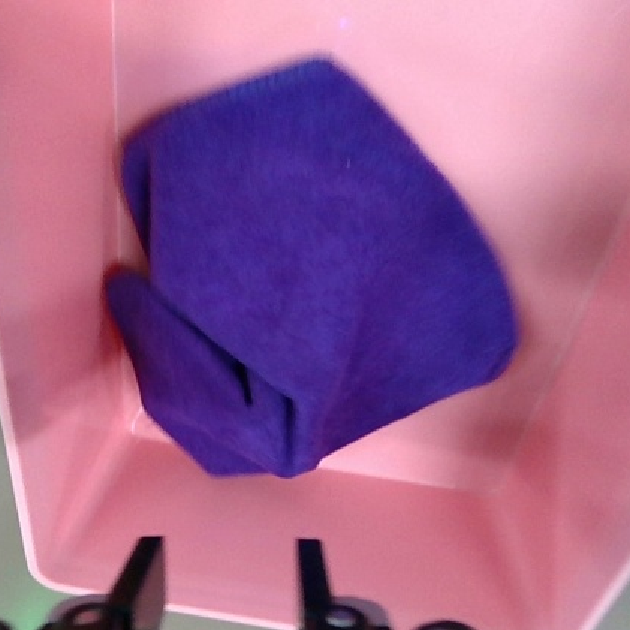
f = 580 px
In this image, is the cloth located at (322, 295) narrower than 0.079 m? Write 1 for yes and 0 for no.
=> 0
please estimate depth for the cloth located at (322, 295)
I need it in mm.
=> 244 mm
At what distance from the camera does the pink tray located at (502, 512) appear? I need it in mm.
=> 328 mm
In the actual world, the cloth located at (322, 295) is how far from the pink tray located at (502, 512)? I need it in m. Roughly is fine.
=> 0.18 m
